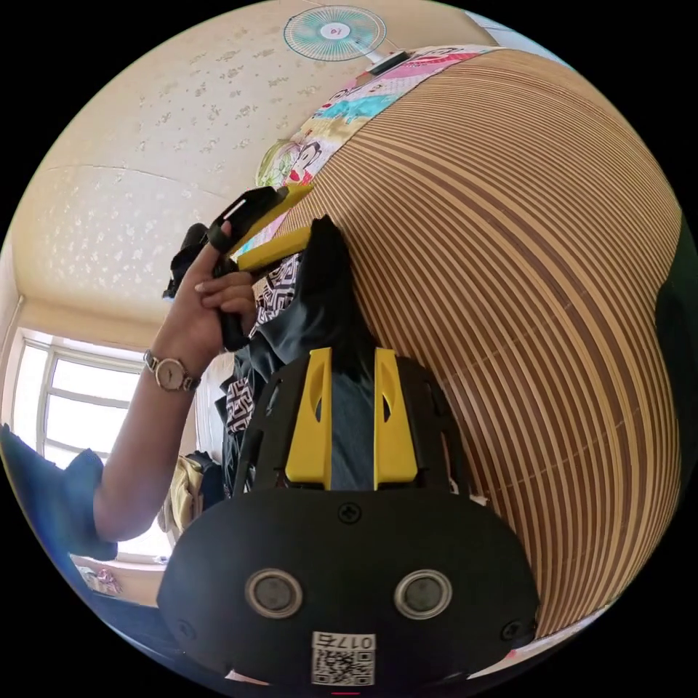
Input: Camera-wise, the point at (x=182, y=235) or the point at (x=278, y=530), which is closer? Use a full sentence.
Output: Between the point at (x=182, y=235) and the point at (x=278, y=530), the one more in the foreground is the point at (x=278, y=530).
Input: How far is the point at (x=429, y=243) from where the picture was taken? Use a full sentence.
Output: The depth of the point at (x=429, y=243) is 0.163 meters.
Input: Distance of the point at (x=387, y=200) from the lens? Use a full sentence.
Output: In camera coordinates, the point at (x=387, y=200) has a depth of 0.207 meters.
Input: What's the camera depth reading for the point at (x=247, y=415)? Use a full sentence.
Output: The point at (x=247, y=415) sits 0.423 meters from the camera.
